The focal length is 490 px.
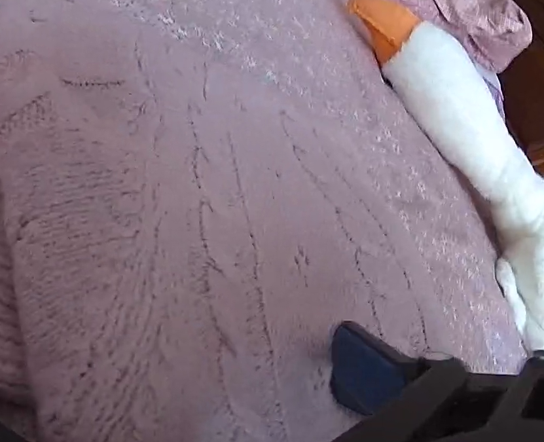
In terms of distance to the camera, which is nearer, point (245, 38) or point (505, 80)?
point (245, 38)

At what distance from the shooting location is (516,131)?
1.534 metres

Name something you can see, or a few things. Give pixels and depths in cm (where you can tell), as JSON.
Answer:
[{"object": "pink knit sweater", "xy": [181, 194]}, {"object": "orange beak", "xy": [385, 25], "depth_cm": 63.9}]

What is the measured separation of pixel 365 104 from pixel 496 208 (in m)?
0.295

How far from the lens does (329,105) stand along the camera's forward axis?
16.96 inches

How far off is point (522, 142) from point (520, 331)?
3.596 ft

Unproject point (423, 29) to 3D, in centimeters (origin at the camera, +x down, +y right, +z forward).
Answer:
(-26.0, 21.9, 62.1)

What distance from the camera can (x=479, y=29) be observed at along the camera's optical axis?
1141 millimetres

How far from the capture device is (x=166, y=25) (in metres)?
0.287

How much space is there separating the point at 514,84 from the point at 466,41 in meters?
0.511

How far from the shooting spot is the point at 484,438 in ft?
0.228

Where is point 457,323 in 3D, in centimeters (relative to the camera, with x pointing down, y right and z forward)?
(8.9, 16.6, 40.4)

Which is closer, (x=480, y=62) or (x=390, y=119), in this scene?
(x=390, y=119)

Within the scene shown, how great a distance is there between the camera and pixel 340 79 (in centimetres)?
49.8

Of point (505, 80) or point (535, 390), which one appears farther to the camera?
point (505, 80)

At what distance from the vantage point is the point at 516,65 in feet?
5.443

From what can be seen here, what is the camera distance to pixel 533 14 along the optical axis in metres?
1.689

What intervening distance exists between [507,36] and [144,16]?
3.904 ft
